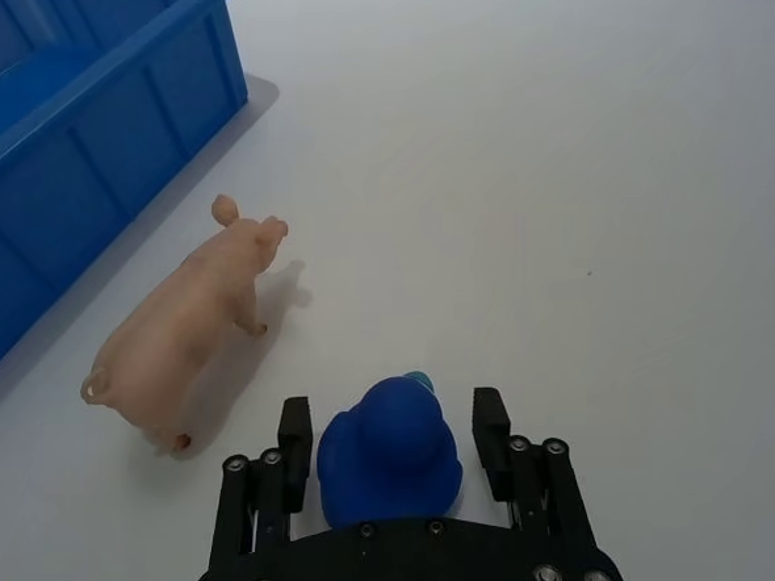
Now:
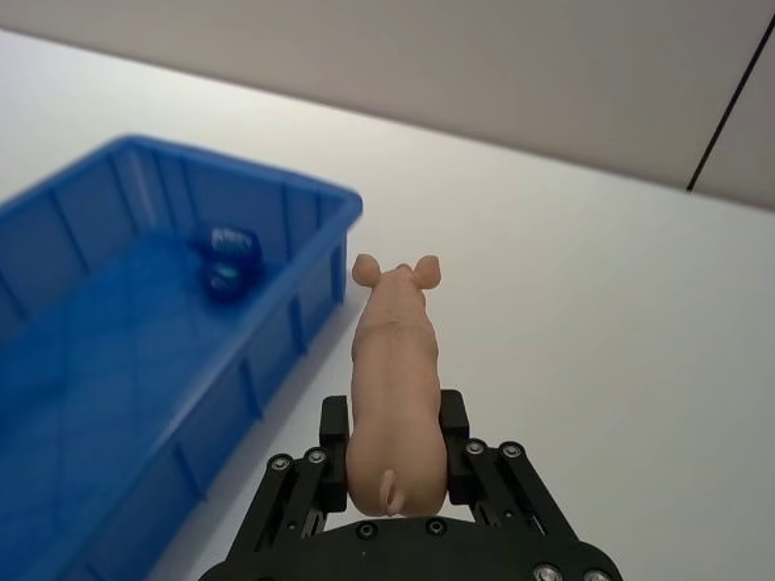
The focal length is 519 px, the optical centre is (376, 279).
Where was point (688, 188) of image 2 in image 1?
out of view
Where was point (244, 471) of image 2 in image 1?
[112, 267]
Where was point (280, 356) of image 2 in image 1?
[149, 154]
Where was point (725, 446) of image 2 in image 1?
[639, 237]
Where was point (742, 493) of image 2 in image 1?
[643, 281]
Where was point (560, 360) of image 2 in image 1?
[472, 157]
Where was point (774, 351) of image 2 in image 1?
[727, 142]
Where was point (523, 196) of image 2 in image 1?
out of view
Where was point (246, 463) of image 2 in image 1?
[114, 260]
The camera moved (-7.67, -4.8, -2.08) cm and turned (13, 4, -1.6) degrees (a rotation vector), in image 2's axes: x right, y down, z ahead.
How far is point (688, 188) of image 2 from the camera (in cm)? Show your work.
Match in image 1: out of view, so can't triangulate
Depth ~ 46.5 cm
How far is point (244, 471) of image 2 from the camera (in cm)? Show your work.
Match in image 1: (112, 267)
Lens distortion: small
Without the rotation = (112, 267) rotated by (-13, -4, 1.6) degrees = (57, 380)
Disparity in x = 57 - 244 = -187 px
Pixels from centre = 57 - 376 = -319 px
Depth = (focal length * move right - pixels from centre * move ahead) / disparity = (519 * (-7.67) - (-319) * (-2.08)) / (-187) = (-3980.73 - 663.52) / (-187) = -4644.25 / (-187) = 24.8 cm
